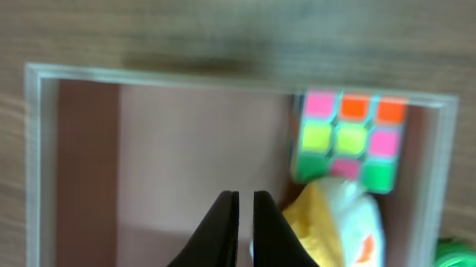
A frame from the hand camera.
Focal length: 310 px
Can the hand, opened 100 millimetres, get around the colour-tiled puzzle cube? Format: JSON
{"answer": true}
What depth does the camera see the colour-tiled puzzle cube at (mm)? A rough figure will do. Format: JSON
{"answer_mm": 166}
